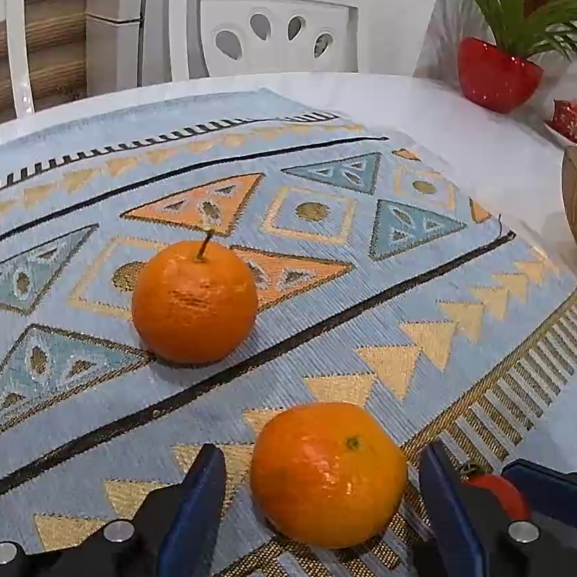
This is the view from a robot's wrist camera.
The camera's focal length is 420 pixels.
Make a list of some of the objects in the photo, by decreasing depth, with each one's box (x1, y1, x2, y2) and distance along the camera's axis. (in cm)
1. red plant pot: [458, 38, 543, 114]; 53.3 cm
2. orange oval fruit: [132, 241, 258, 364]; 12.8 cm
3. red cherry tomato: [467, 473, 531, 521]; 11.5 cm
4. orange oval fruit: [250, 403, 408, 549]; 10.1 cm

